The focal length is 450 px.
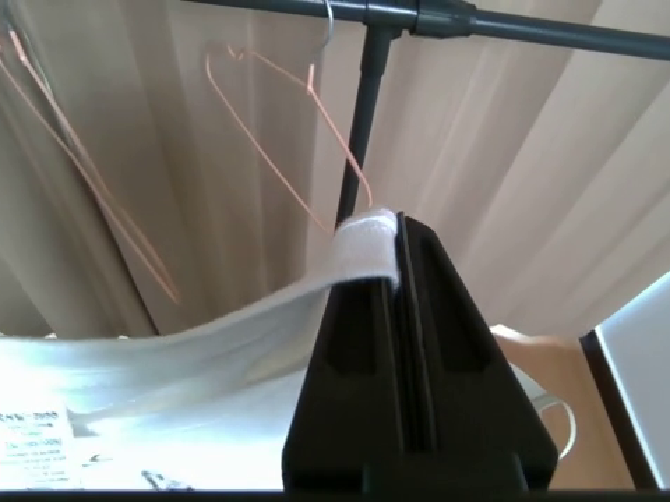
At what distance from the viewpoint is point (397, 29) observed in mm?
370

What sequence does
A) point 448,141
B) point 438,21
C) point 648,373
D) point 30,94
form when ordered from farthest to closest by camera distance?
1. point 648,373
2. point 448,141
3. point 30,94
4. point 438,21

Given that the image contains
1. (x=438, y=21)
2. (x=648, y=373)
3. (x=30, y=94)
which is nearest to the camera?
(x=438, y=21)

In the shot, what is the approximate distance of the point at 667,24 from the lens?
61.7 centimetres

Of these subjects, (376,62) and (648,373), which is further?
(648,373)

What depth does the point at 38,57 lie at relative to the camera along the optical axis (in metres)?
0.628

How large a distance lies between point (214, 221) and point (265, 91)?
312mm

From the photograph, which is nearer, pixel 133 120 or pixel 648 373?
pixel 133 120

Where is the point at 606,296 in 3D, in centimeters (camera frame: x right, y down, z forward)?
(81.2, 13.5, 131.5)

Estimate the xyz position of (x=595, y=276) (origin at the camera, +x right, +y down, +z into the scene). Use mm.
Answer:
(716, 71, 1211)

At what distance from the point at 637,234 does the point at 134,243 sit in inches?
44.93

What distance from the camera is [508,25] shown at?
36.2 centimetres

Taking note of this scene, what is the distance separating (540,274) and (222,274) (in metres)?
0.808

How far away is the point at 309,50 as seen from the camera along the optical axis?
2.085 feet

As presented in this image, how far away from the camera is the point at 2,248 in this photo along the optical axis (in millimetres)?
933

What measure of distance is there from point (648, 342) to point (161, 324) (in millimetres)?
1386

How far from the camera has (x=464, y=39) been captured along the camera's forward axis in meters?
0.643

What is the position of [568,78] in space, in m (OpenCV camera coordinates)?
(0.363, -0.267, 0.685)

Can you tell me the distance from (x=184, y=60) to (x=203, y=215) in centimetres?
34.4

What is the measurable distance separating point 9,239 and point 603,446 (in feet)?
5.506

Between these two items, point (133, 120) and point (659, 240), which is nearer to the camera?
point (133, 120)

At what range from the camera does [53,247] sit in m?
0.995

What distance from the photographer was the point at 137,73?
688mm
